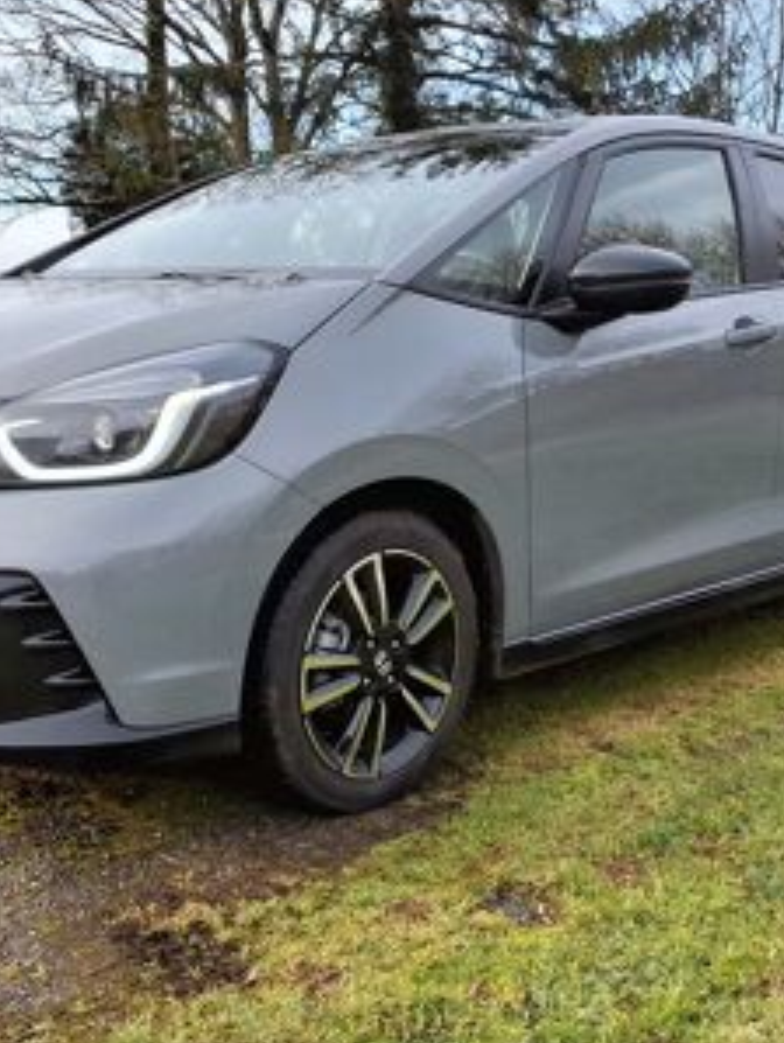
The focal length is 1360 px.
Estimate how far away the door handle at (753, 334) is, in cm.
348.8
